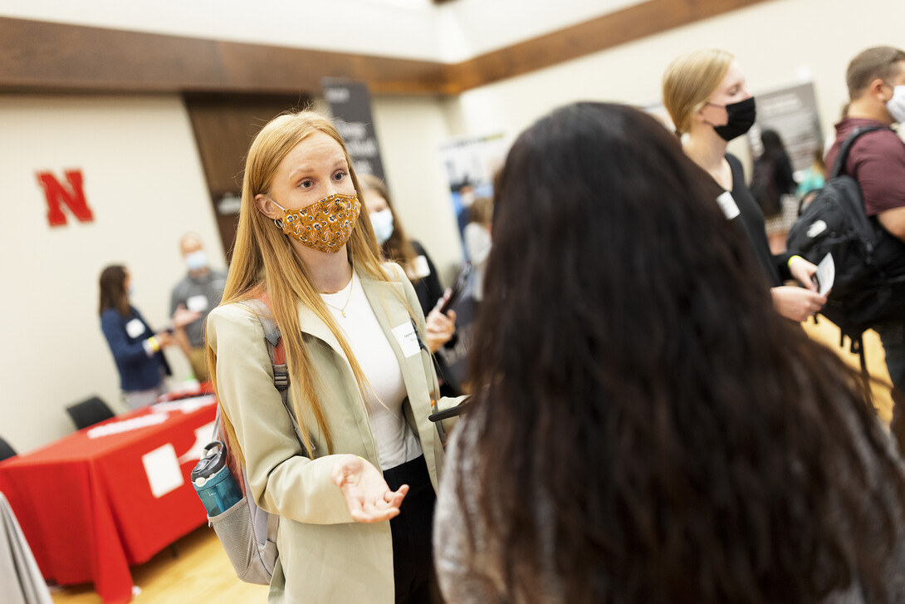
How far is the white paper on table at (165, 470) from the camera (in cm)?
368.9
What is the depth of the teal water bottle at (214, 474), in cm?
142.7
